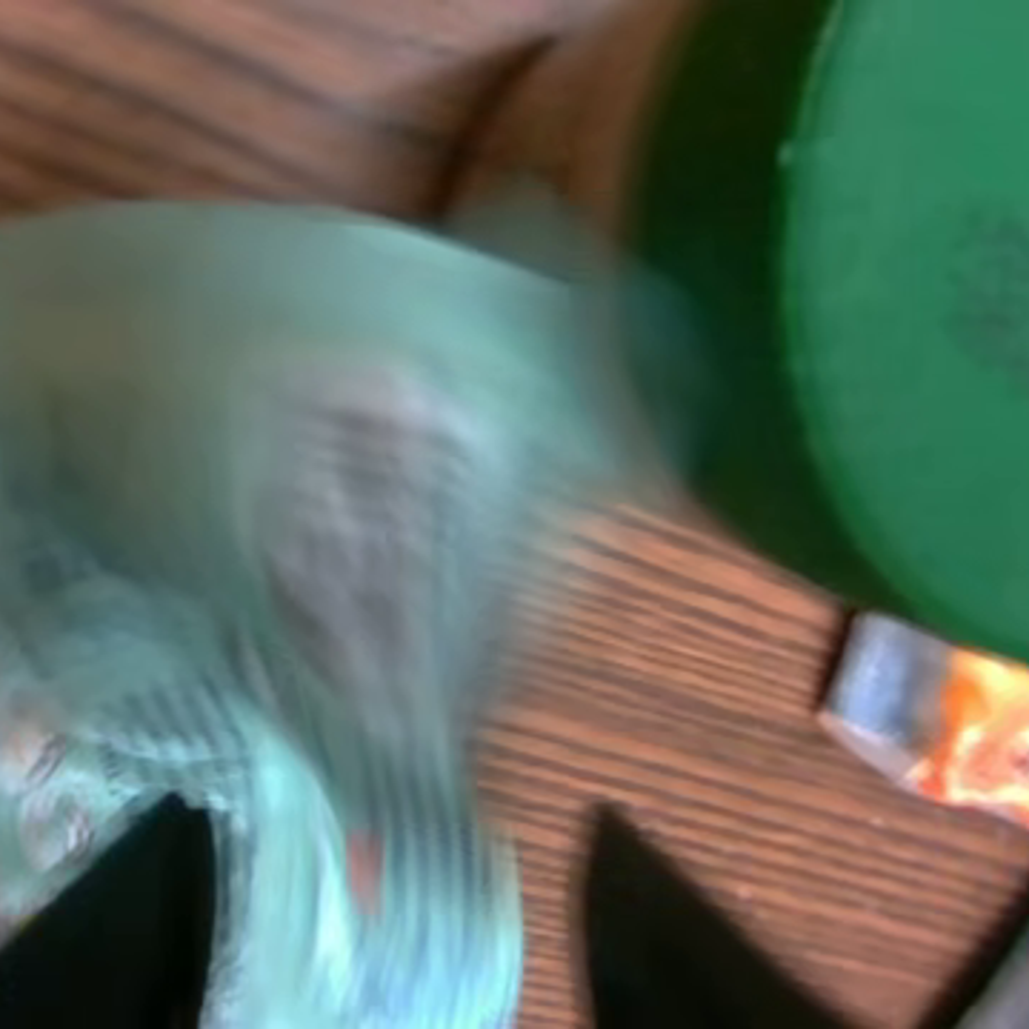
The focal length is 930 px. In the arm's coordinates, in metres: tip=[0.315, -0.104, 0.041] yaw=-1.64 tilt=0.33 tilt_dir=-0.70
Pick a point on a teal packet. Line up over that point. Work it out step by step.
Teal packet: at (187, 447)
Going straight down, the gripper lands at: (326, 696)
Gap right in the image ≈ -0.019 m
Gap up in the image ≈ 0.037 m
Image right, in the arm's axes = (cos(yaw), sin(yaw)) = (cos(-1.64), sin(-1.64)) = (-0.069, -0.998)
Image up, in the arm's axes = (-sin(yaw), cos(yaw)) = (0.998, -0.069)
Move = gap right × image right + gap up × image up = -0.019 × (-0.069, -0.998) + 0.037 × (0.998, -0.069) = (0.038, 0.016) m
Target = tip + move = (0.315, -0.104) + (0.038, 0.016) = (0.353, -0.088) m
Length of the move = √(0.038² + 0.016²) = 0.041 m
Already lined up (within 0.02 m)? 0.041 ≥ 0.02, so no
